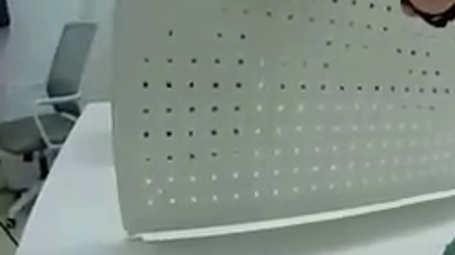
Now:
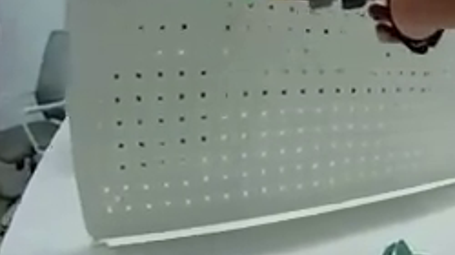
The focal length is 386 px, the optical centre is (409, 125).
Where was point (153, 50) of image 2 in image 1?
[195, 35]
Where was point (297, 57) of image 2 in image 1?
[344, 53]
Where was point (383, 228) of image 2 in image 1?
[420, 231]
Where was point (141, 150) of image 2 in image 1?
[180, 140]
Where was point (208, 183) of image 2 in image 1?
[246, 178]
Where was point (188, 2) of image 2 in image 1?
out of view
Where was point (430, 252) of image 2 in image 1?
out of view
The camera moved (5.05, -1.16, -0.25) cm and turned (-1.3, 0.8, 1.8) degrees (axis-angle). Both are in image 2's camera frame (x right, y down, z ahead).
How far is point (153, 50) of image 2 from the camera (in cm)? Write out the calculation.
Same point in image 1: (195, 35)
Lens distortion: too large to triangulate
Depth ~ 34.1 cm
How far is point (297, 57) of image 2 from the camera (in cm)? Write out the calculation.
Same point in image 1: (344, 53)
Lens distortion: too large to triangulate
Depth ~ 45.6 cm
